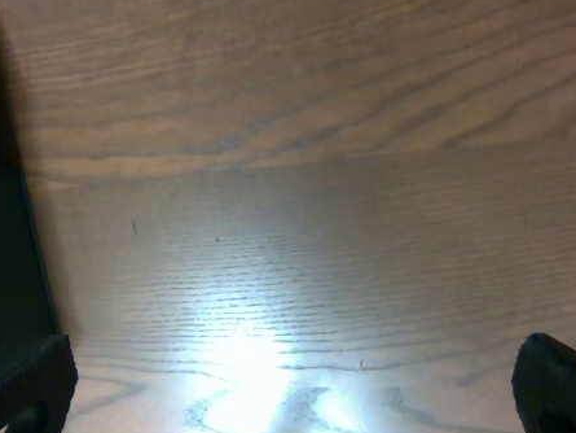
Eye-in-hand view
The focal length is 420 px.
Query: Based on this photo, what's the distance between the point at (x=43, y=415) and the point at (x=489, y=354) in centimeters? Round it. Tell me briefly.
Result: Straight line: 31 cm.
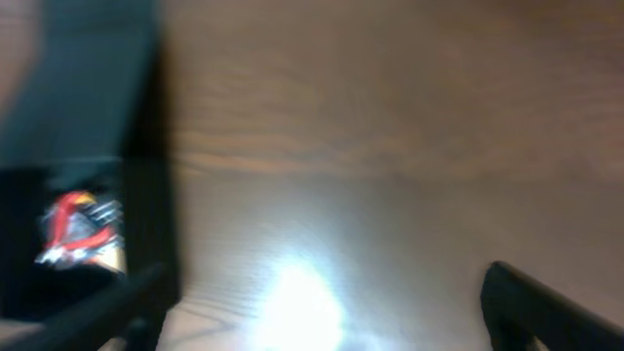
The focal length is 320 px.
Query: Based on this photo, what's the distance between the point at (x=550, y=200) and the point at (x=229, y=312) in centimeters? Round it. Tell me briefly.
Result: Straight line: 35 cm.
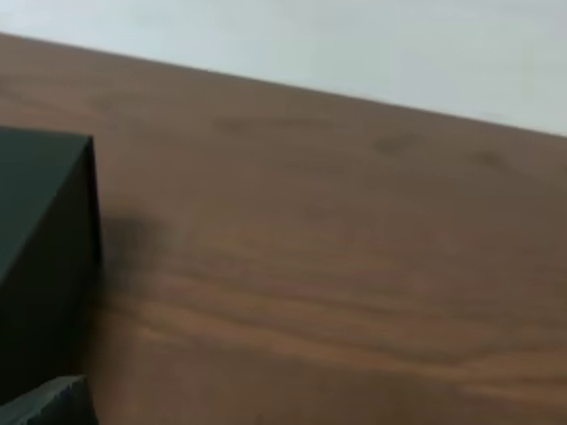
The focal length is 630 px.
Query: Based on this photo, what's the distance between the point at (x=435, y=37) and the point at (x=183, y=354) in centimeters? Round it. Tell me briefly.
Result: Straight line: 37 cm.
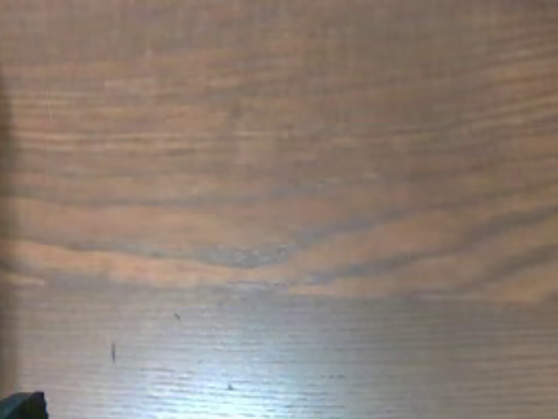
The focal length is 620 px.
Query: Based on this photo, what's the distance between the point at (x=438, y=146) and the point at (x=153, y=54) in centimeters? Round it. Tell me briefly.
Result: Straight line: 17 cm.
